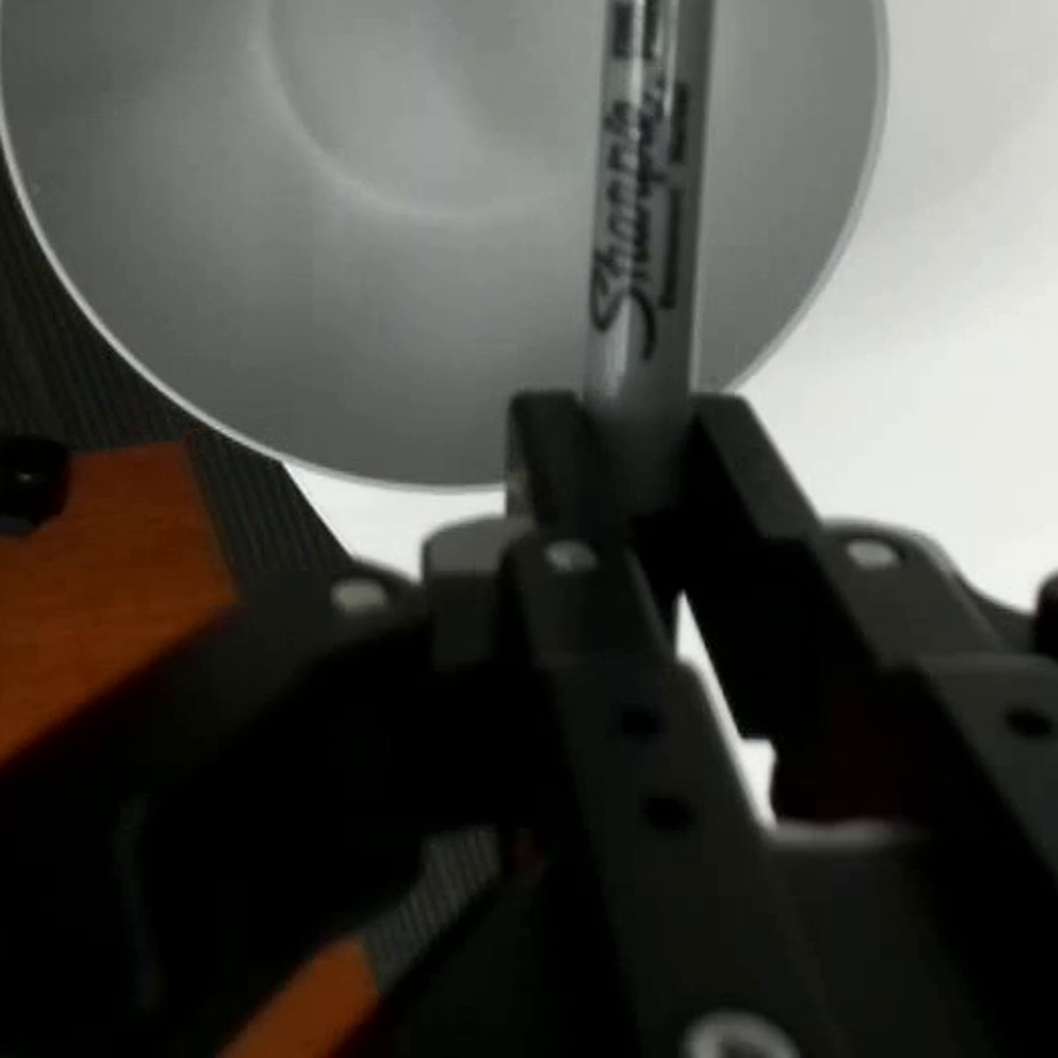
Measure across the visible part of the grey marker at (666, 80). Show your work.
True span ≈ 1.1 cm
Endpoints: (601, 77), (706, 83)
Apparent span = √((706 - 601)² + (83 - 77)²) = 105 px
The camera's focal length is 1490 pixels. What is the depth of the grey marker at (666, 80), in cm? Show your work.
Depth = focal length · true span / apparent span = 1490 · 1.1 / 105 = 15.6 cm
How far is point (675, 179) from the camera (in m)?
0.154
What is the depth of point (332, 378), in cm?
32.8
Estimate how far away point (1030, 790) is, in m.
0.091
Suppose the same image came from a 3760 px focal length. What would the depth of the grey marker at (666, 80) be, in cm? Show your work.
Depth = focal length · true span / apparent span = 3760 · 1.1 / 105 = 39.4 cm
